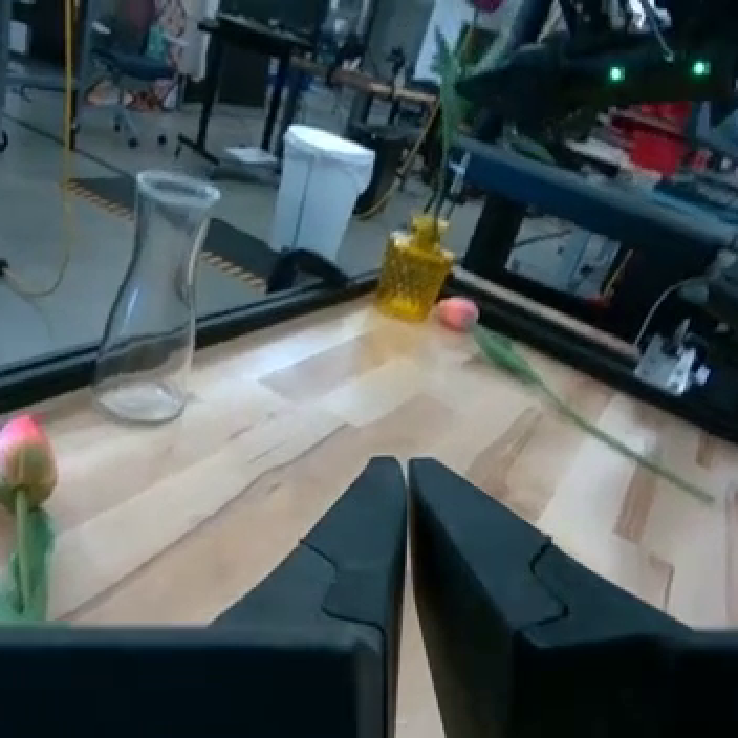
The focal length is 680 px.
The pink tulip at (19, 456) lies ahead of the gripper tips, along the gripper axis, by 7.1 in.
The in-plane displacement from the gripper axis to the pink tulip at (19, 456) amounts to 6.3 in left and 3.5 in down.
